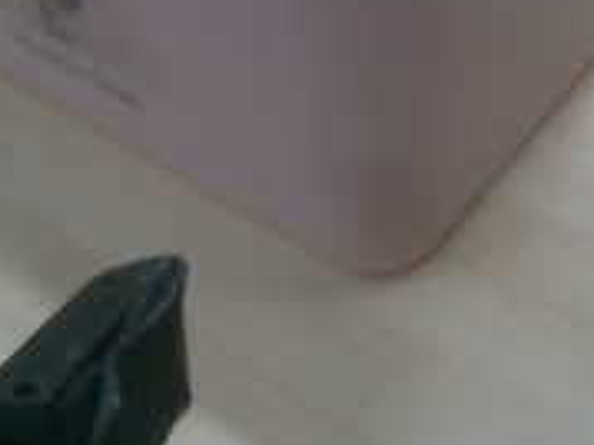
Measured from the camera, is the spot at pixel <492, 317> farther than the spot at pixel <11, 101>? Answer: No
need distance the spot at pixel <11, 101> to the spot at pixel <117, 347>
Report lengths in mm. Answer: 213 mm
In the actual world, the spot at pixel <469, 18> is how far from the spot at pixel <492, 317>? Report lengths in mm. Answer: 76 mm
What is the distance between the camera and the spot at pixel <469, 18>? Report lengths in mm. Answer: 145 mm
